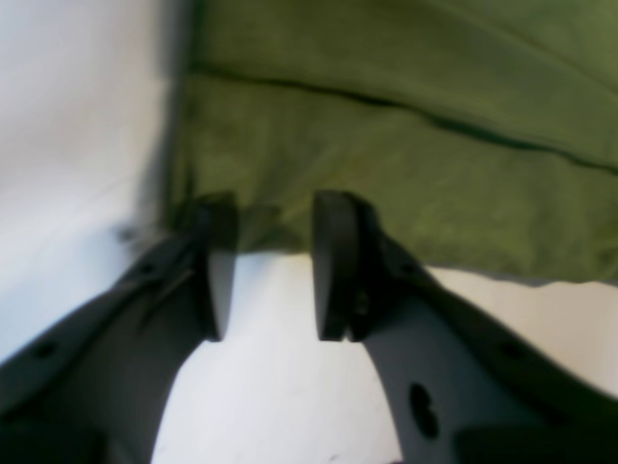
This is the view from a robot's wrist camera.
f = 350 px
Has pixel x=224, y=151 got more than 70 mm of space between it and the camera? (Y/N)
Y
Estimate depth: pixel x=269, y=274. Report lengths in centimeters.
Approximately 13 cm.
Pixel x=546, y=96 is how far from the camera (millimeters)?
It's about 181 mm away.
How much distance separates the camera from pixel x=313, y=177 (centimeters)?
That's 12 cm.
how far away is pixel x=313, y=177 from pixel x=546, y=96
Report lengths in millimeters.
I'd say 138 mm.
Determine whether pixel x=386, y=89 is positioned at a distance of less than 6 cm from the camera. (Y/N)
N
